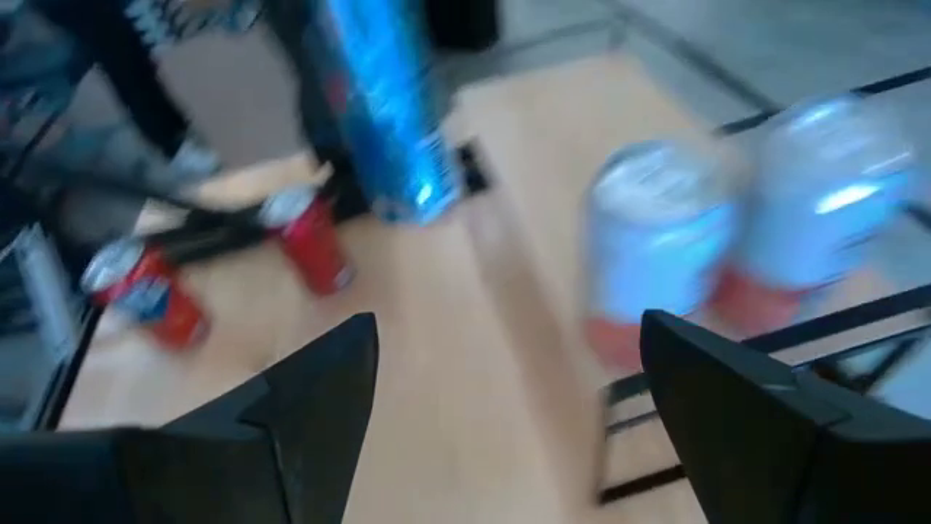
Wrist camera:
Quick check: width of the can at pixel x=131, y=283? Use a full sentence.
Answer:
A grasp on the can at pixel x=131, y=283 requires a jaw opening of about 6.0 cm.
